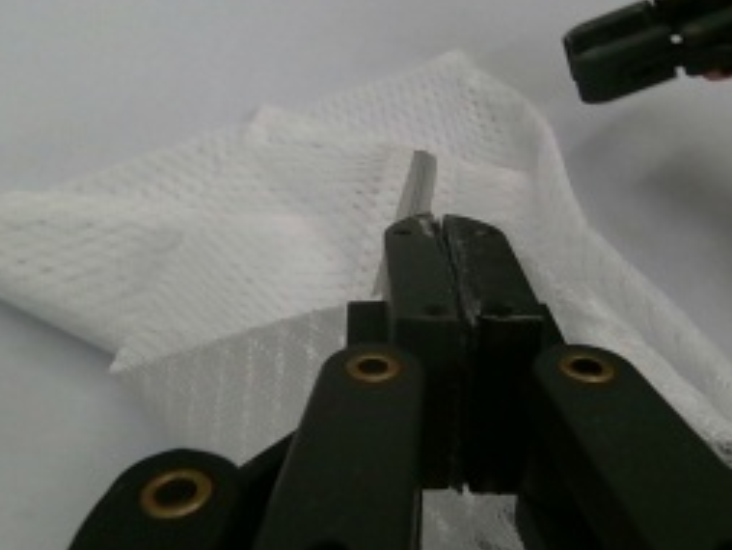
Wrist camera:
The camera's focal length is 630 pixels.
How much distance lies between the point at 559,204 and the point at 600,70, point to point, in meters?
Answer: 0.059 m
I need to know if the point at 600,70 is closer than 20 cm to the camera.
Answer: no
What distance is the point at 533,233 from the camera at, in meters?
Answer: 0.278 m
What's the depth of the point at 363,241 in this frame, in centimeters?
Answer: 24.4 cm
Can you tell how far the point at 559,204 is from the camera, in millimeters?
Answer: 280 mm
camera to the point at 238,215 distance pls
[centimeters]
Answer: 23.8 cm
